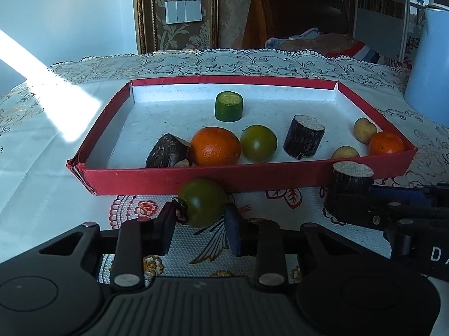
the round green fruit near (202, 206) to the large orange near (215, 146) dist (cm): 5.8
3D dist the shallow red tray near (235, 178) to the small green cylinder near (229, 106) (cm): 11.7
the round green fruit vs the smaller orange near (386, 144) closest: round green fruit
camera-to-large orange near (215, 146) distance (cm): 19.3
breadth of the small green cylinder (cm): 3.2
